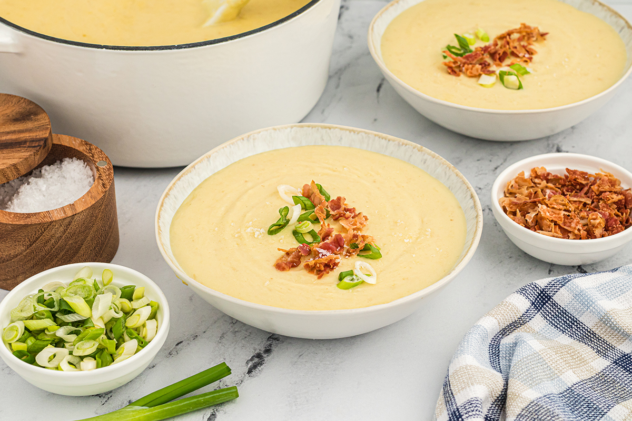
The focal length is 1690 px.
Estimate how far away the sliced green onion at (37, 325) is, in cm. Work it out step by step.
Edge pixels: (24, 325), (55, 323)
Physical size ~ 2.0 cm
Size in the image = sqrt((55 - 24)**2 + (325 - 323)**2) = 31 px
Distance = focal length * physical size / size in the image = 1690 * 2.0 / 31 = 109.0 cm
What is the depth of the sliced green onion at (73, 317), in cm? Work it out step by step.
Edge pixels: (57, 317), (87, 317)
Physical size ~ 1.9 cm
Size in the image = 87 - 57 = 30 px
Distance = focal length * physical size / size in the image = 1690 * 1.9 / 30 = 107.0 cm
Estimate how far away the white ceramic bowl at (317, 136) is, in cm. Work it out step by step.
Edge pixels: (156, 205), (472, 256)
Physical size ~ 21.8 cm
Size in the image = sqrt((472 - 156)**2 + (256 - 205)**2) = 320 px
Distance = focal length * physical size / size in the image = 1690 * 21.8 / 320 = 115.1 cm
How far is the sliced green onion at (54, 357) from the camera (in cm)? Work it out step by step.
Edge pixels: (36, 356), (64, 358)
Physical size ~ 1.8 cm
Size in the image = sqrt((64 - 36)**2 + (358 - 356)**2) = 28 px
Distance = focal length * physical size / size in the image = 1690 * 1.8 / 28 = 108.6 cm
